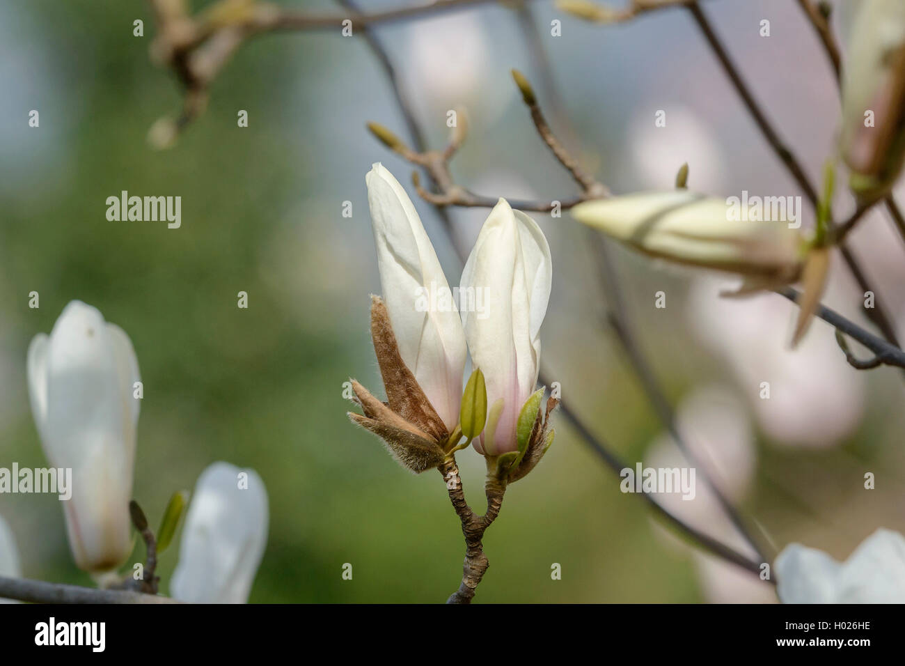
The surface at [498, 366] lies at roughly 10in from the camera.
The depth gap between the small green leaf seen at [473, 405] and the farther surface at [246, 506] is 3in.
The woody branch seen at [473, 527] appears at a camera distance of 10in.
The distance between the camera and the surface at [768, 235] comes out to 8in.
